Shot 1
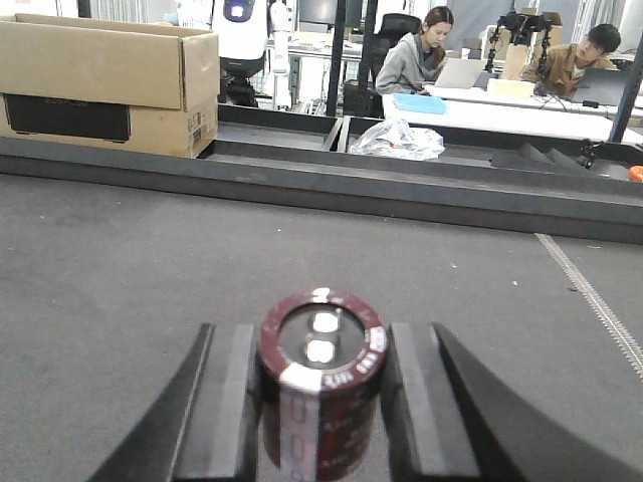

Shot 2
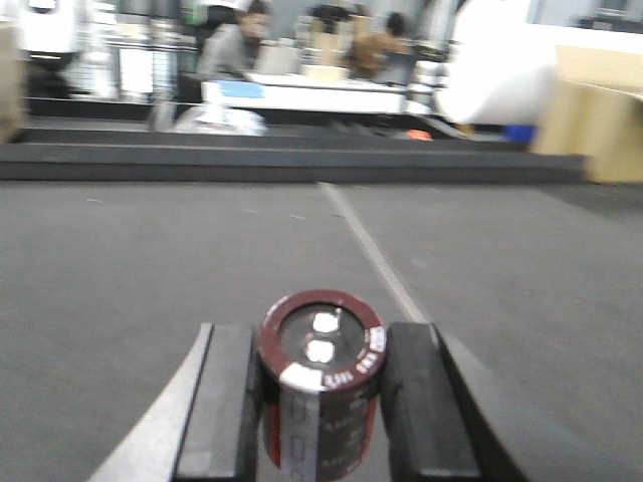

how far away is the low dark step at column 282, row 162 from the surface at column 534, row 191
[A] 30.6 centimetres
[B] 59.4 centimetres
B
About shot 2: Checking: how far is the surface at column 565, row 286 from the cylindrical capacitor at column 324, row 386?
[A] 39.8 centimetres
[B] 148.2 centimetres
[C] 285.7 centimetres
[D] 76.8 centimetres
D
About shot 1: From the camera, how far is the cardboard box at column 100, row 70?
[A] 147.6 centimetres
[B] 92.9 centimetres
B
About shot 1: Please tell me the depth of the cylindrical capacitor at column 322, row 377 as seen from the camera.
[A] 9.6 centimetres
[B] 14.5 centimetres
A
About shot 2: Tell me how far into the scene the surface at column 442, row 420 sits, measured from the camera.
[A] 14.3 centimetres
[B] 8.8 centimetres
B
